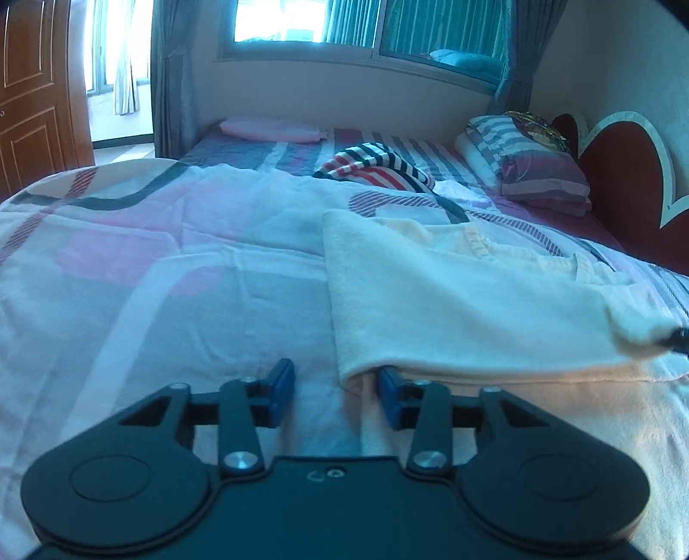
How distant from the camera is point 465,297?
7.52 inches

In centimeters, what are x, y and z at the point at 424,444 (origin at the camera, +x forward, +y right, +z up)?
(6.8, 2.0, -3.6)

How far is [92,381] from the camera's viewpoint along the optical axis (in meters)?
0.128

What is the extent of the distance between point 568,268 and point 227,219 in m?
0.344

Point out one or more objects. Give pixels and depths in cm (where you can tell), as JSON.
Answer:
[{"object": "pink folded cloth", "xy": [271, 129], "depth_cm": 129.3}, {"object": "cream knitted small sweater", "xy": [465, 302], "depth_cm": 18.7}, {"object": "wooden door", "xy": [35, 99]}, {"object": "red heart-shaped headboard", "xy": [620, 181]}]

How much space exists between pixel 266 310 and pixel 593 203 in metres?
1.713

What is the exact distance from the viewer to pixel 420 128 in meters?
1.550

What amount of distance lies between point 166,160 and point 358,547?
413 mm

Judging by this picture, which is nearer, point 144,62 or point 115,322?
point 115,322

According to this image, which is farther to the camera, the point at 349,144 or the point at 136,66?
the point at 136,66

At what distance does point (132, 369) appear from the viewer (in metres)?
0.140

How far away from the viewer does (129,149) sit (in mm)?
2362

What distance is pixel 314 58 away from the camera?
1318mm

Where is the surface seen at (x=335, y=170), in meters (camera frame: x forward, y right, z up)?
(0.767, -0.007, 0.304)

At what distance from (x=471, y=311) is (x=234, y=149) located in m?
1.245

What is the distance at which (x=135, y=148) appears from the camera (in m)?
2.364

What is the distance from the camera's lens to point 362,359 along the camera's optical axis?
152mm

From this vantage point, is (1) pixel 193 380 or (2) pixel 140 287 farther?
(2) pixel 140 287
